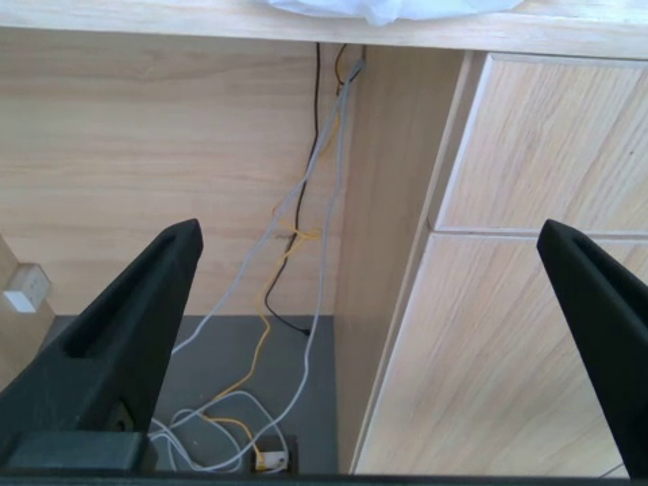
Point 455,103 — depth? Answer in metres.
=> about 0.279 m
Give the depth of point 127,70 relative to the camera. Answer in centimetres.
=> about 71.8 cm
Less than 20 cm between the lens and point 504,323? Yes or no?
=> no
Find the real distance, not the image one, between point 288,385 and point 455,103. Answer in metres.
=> about 0.897 m
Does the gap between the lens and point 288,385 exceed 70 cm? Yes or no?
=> yes
